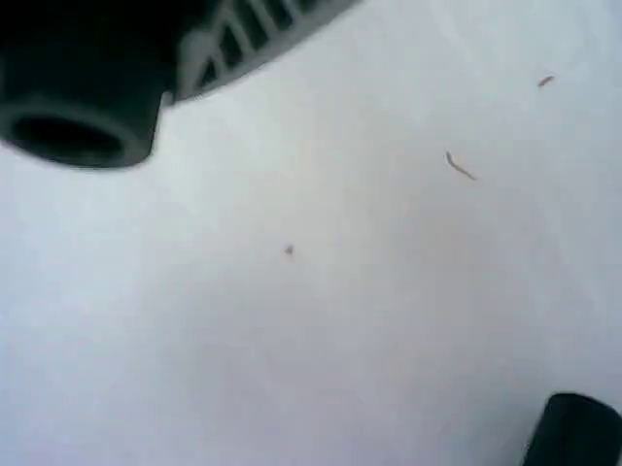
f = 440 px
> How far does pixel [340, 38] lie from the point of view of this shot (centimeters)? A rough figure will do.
Roughly 18 centimeters from the viewpoint.
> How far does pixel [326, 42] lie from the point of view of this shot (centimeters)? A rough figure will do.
Roughly 19 centimeters from the viewpoint.
